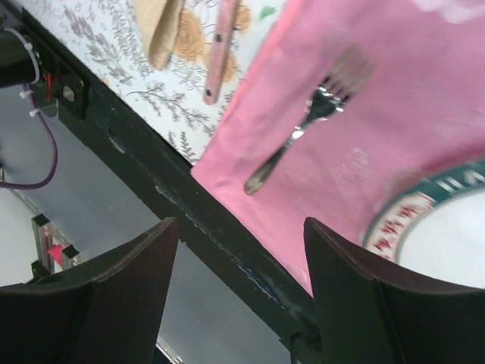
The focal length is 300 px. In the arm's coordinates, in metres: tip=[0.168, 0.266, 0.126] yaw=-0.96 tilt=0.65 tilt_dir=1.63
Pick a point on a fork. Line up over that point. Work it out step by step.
Fork: at (310, 120)
Spot straight below the gripper: (319, 148)
Offset right in the picture ~ -0.010 m
Offset up in the picture ~ 0.020 m
Picture right, in the arm's axes = (cos(yaw), sin(yaw)) = (cos(-0.96), sin(-0.96)) = (0.574, -0.819)
Picture up, in the arm's axes = (-sin(yaw), cos(yaw)) = (0.819, 0.574)
Move = offset right * picture right + offset up * picture up = -0.010 * (0.574, -0.819) + 0.020 * (0.819, 0.574) = (0.011, 0.020) m
Goal = tip + move = (0.168, 0.266) + (0.011, 0.020) = (0.179, 0.286) m
Distance to move = sqrt(0.011**2 + 0.020**2) = 0.023 m
Lined up to begin with (within 0.02 m)? 0.023 >= 0.02, so no
